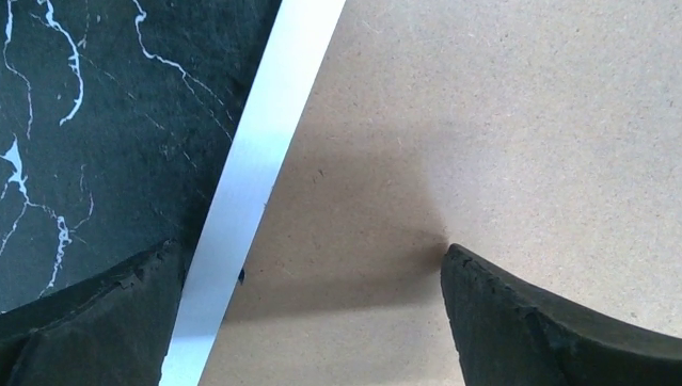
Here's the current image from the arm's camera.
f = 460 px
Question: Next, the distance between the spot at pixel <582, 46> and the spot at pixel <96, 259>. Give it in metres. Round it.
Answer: 0.17 metres.

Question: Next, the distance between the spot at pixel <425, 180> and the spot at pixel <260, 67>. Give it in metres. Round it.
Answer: 0.06 metres.

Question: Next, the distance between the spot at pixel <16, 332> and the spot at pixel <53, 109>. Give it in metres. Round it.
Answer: 0.08 metres.

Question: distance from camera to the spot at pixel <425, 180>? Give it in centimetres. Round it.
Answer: 15 centimetres.

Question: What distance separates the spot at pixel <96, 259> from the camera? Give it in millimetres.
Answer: 149 millimetres.

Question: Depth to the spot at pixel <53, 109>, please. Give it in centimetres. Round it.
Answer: 13 centimetres.

